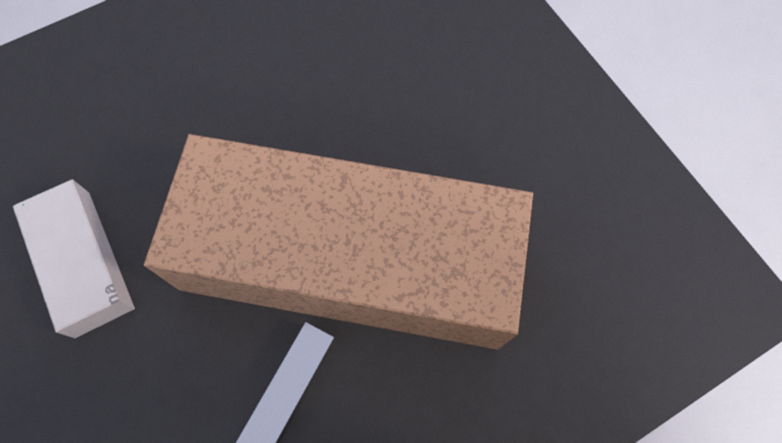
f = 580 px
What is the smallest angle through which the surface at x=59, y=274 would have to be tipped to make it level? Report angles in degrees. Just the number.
0

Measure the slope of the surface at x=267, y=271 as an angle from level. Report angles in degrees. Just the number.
0

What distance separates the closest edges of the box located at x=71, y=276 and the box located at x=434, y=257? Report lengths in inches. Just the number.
0.9

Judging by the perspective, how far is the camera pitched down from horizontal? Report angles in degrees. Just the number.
70

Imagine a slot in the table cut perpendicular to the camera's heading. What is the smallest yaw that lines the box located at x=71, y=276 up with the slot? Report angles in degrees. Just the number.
62

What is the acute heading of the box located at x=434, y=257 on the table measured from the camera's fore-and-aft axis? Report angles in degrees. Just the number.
80

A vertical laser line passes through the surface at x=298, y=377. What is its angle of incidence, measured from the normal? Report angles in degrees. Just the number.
0

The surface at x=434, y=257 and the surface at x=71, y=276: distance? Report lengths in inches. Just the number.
6.6

